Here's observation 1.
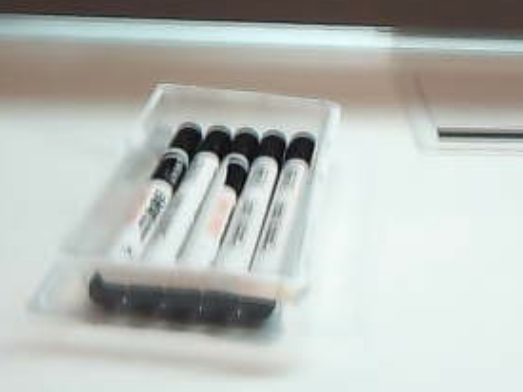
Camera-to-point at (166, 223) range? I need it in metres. 0.400m.
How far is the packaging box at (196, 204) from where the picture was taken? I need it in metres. 0.414m.
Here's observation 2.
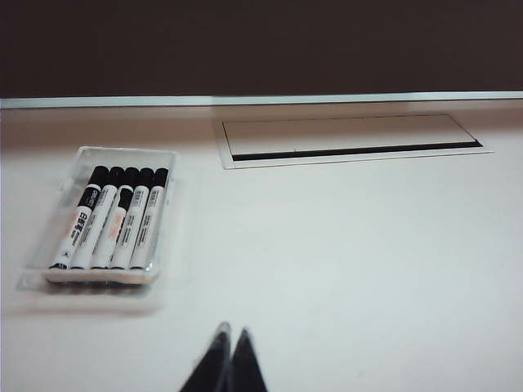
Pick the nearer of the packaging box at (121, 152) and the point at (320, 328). The point at (320, 328).
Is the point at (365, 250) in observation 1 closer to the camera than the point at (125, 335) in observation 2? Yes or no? No.
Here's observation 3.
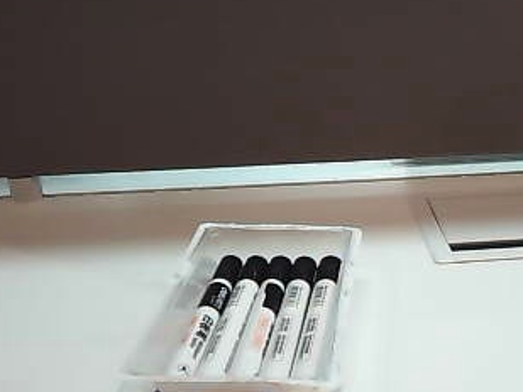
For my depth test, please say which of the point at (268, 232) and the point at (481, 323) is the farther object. The point at (268, 232).
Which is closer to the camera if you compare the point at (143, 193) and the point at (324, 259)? The point at (324, 259).
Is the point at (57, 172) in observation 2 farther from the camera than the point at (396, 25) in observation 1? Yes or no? No.
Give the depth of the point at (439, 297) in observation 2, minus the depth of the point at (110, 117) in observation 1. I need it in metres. -0.190m.
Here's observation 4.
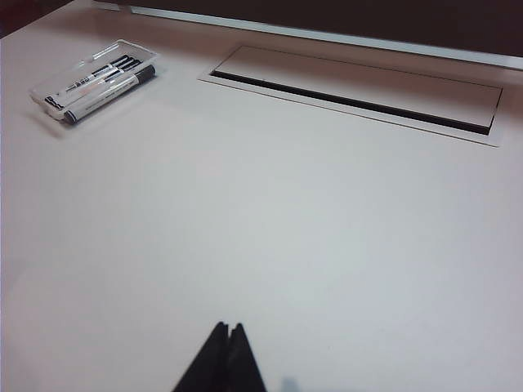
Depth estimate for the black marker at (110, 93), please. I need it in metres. 0.523m.
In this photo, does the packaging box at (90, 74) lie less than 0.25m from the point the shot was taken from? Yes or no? No.
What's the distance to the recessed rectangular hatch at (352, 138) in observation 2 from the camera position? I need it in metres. 0.529m.
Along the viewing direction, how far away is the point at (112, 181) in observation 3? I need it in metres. 0.646m.
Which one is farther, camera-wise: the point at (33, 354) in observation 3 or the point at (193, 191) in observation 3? The point at (193, 191) in observation 3.
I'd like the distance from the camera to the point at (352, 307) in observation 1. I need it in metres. 0.377m.
